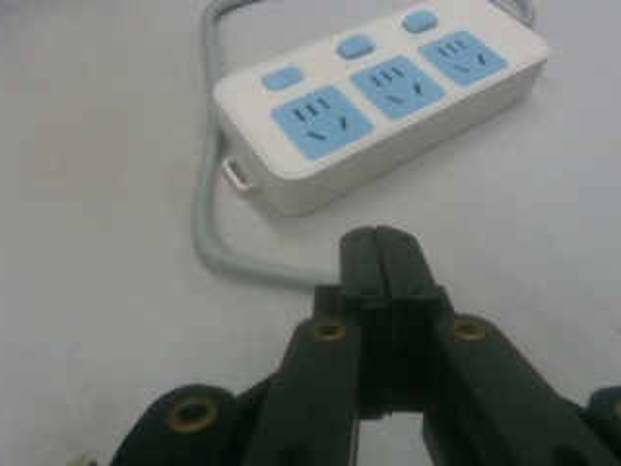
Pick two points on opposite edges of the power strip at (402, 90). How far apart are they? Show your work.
Real size ≈ 17.6 cm
Edges: (223, 162), (537, 36)
Size in the image = √((537 − 223)² + (162 − 36)²) = 338 px
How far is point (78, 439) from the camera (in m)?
0.142
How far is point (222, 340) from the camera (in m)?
0.162
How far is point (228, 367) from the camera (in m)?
0.157
